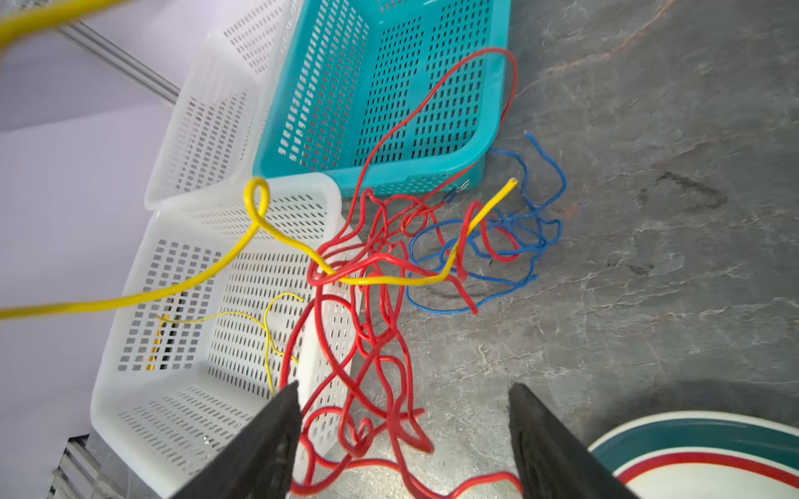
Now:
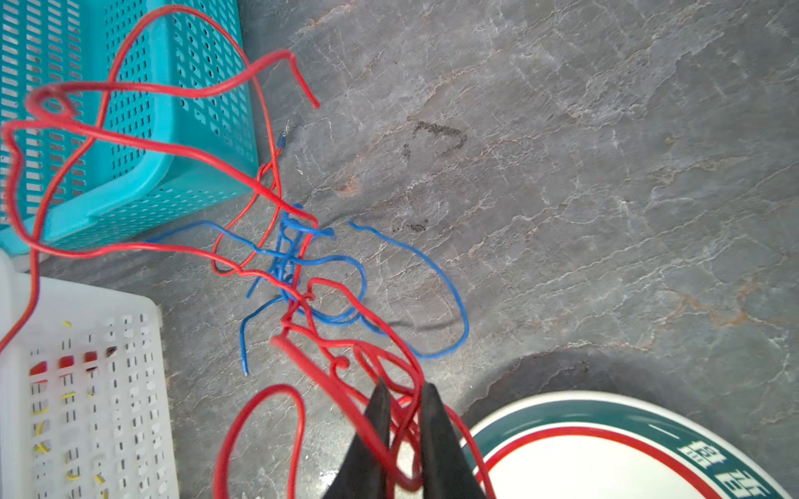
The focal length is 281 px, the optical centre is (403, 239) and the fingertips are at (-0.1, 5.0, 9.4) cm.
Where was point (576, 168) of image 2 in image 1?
out of view
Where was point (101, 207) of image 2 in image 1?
[418, 173]
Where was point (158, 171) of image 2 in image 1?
[476, 157]
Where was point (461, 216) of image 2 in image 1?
[699, 275]
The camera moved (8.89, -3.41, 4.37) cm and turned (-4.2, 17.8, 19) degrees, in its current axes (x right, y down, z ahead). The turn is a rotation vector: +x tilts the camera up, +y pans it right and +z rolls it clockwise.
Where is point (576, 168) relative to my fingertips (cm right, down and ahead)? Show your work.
Same point in image 1: out of view, so can't triangulate
Depth ≈ 18.8 cm
Right of the camera ≈ 11.6 cm
Down from the camera ≈ -4.5 cm
From the fingertips = (right, down, depth) - fingertips = (11.6, -4.5, 18.8) - (-0.1, 5.0, 9.4) = (11.7, -9.5, 9.4) cm
Would closing now pinch that exact spot? no
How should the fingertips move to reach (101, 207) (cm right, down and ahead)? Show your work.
Same point in image 1: (418, 173)
Lens distortion: small
With the camera's turn undone = (418, 173) rotated by (4.2, -17.8, -19) degrees = (302, 161)
Shift in x = 302 - 101 = 201 px
Pixels from centre = 302 - 403 = -101 px
Depth = (focal length × move right - pixels from centre × move ahead) / shift = (281 × 8.89 - (-101) × 4.37) / 201 = (2498.09 - (-441.37)) / 201 = 2939.46 / 201 = 14.6 cm
Right of the camera = (x - centre x) × depth / focal length = (101 - 403) × 14.6 / 281 = -15.7 cm
Down from the camera = (y - centre y) × depth / focal length = (207 - 239) × 14.6 / 281 = -1.7 cm
From the fingertips = (right, down, depth) - fingertips = (-15.7, -1.7, 14.6) - (-0.1, 5.0, 9.4) = (-15.6, -6.7, 5.2) cm
Would closing now pinch that exact spot? no
